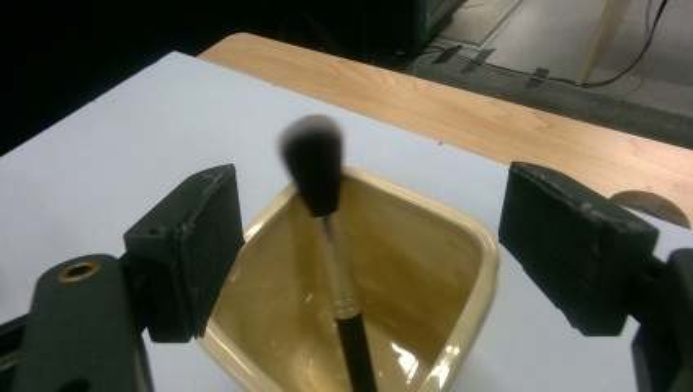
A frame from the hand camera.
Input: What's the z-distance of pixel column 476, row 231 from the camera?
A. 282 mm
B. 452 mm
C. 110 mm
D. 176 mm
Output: C
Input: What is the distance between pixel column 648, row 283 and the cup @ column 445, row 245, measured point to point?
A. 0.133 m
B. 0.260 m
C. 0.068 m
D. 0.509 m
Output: C
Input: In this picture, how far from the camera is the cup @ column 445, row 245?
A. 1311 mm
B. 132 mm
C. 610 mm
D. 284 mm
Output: B
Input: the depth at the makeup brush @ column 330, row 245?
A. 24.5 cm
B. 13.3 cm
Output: B
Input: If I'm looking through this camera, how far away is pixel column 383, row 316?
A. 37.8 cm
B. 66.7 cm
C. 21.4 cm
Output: C
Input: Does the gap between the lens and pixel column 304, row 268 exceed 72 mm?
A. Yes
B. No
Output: A
